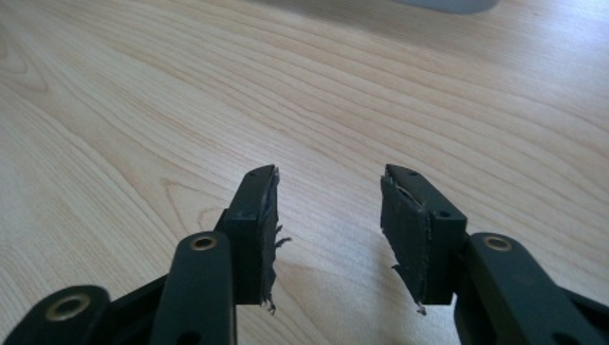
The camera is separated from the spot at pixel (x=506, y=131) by 14 centimetres.
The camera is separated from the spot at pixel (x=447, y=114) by 15 centimetres.
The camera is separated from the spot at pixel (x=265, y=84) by 19 centimetres.
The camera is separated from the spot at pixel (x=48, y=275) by 14 centimetres.
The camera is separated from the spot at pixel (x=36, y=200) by 17 centimetres.
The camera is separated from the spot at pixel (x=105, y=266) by 14 centimetres.
